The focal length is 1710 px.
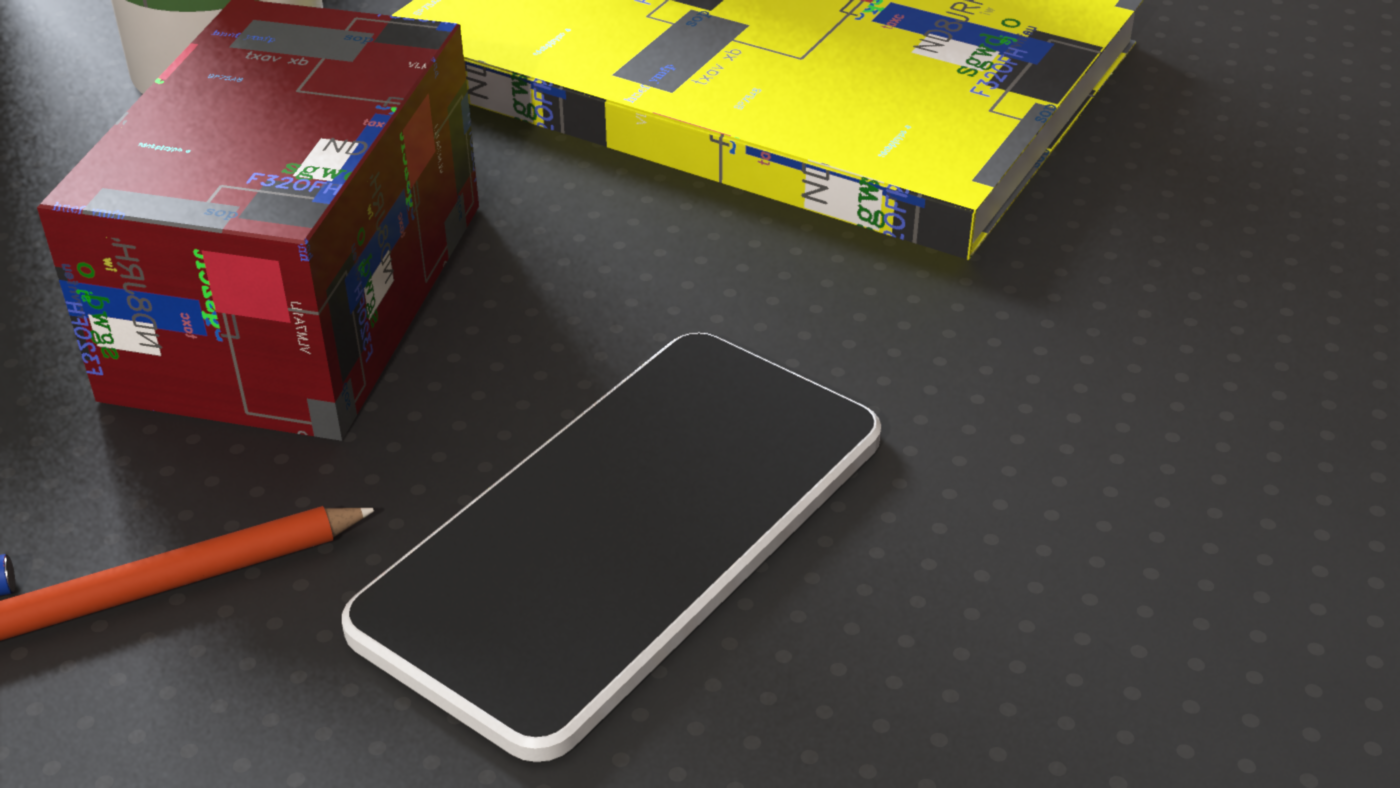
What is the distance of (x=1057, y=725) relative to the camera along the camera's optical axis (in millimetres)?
414

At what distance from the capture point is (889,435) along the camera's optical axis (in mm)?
495

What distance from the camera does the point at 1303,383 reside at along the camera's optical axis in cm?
51.2

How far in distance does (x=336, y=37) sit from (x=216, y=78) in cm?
4.1

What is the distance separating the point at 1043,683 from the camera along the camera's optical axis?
42.4cm

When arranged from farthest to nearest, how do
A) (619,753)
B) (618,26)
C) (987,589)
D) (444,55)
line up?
1. (618,26)
2. (444,55)
3. (987,589)
4. (619,753)

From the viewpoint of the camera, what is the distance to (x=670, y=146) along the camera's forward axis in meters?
0.598

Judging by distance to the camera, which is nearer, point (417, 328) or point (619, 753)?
point (619, 753)

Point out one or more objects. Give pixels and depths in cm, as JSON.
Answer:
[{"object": "book", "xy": [809, 93], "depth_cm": 60.5}]

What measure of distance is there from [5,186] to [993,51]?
0.355 m

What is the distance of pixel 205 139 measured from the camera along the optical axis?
0.486m

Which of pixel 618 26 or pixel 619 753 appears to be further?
pixel 618 26

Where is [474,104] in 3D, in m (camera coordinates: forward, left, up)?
(0.635, 0.084, 0.108)

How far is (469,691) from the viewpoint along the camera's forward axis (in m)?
0.412

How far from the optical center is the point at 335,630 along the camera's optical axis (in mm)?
438

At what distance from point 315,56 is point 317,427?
0.117m

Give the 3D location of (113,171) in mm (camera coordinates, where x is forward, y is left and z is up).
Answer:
(473, 162, 62)

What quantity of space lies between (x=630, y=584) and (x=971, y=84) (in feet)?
0.852
